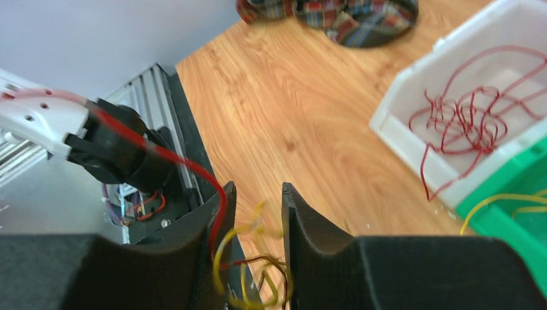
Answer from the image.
Measured at the fingertips, my distance to the white plastic bin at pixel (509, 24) is 0.304m.
